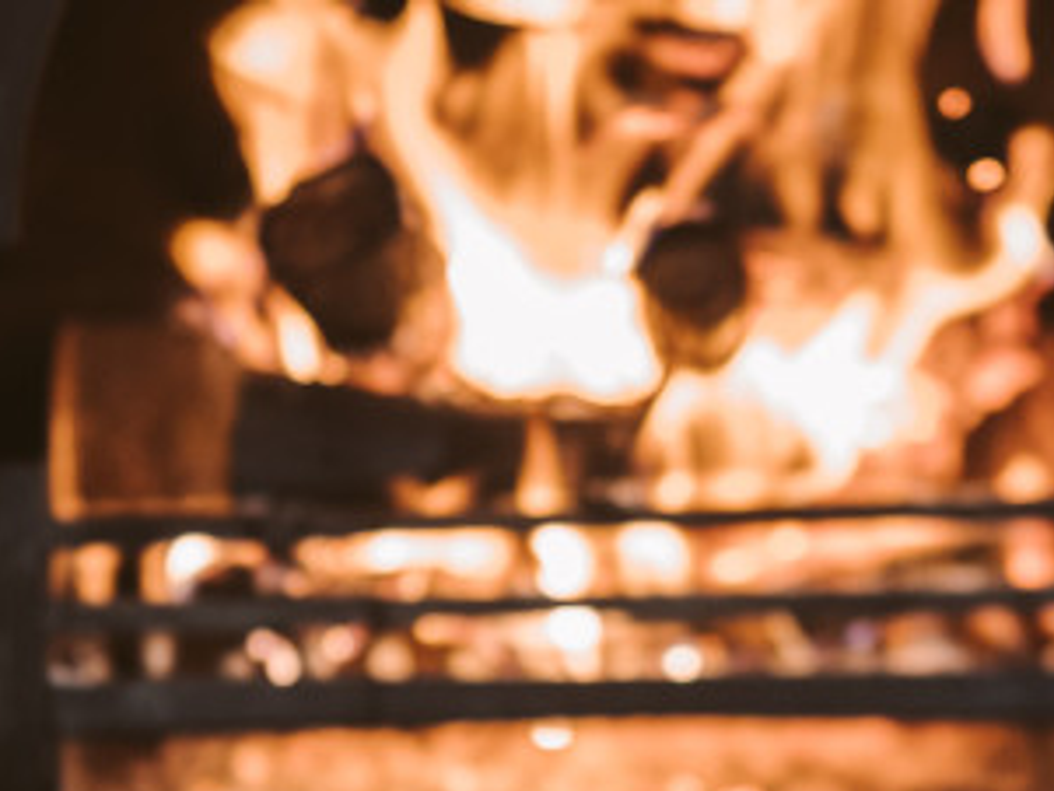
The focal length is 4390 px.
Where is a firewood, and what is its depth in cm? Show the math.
Pixel: (344, 253)
Opposite edges: (330, 169), (362, 348)
Span in the image = √((362 − 330)² + (348 − 169)²) = 182 px
True span ≈ 6.6 cm
Distance = focal length × true span ÷ span in the image = 4390 × 6.6 ÷ 182 = 159.2 cm
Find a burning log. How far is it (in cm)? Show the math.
Pixel: (397, 446)
Opposite edges: (232, 439), (628, 449)
Span in the image = √((628 − 232)² + (449 − 439)²) = 396 px
True span ≈ 14.6 cm
Distance = focal length × true span ÷ span in the image = 4390 × 14.6 ÷ 396 = 161.9 cm
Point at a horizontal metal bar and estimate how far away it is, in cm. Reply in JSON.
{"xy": [519, 523], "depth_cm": 158.0}
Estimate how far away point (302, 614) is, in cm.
158.6
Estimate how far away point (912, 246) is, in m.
1.651
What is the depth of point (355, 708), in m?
1.583
